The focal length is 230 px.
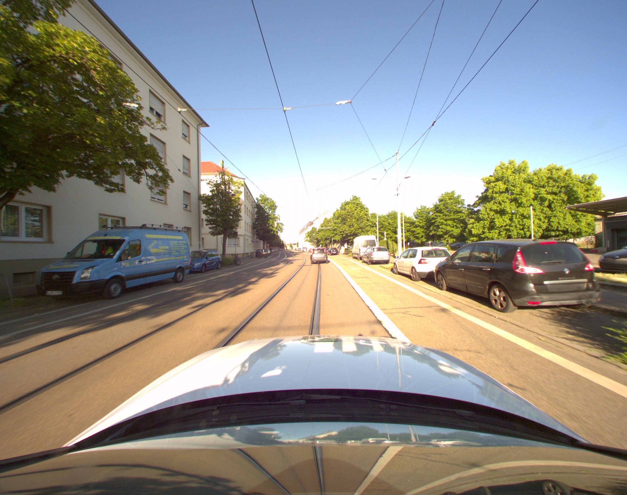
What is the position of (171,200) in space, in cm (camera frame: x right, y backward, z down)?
(-1194, -1912, -364)

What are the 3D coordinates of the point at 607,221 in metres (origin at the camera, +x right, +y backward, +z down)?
(30.77, -24.96, -2.63)

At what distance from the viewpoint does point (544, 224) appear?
3186cm

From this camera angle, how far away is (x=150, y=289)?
10.1 meters

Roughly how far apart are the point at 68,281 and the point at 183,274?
5028 millimetres

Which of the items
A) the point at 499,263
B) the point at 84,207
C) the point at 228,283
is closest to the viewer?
the point at 499,263

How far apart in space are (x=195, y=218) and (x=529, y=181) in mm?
44610

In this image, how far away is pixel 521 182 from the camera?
34.8 metres

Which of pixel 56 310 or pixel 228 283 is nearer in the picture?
pixel 56 310

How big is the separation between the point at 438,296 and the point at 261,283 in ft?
22.5

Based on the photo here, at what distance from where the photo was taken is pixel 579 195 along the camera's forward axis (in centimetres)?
2968

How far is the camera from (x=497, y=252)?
552cm

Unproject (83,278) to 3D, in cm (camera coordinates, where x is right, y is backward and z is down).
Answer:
(-741, -741, 102)

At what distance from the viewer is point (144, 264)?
31.3ft

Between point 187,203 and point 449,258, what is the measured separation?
869 inches

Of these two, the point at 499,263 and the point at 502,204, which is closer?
the point at 499,263

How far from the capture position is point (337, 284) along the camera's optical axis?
9618 millimetres

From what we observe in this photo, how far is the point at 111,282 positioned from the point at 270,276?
6643 millimetres

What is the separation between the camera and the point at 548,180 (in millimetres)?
32724

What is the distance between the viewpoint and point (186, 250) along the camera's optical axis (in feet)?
41.2

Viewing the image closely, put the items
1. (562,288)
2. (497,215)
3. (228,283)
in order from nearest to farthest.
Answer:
(562,288)
(228,283)
(497,215)

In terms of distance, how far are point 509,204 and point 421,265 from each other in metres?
34.0
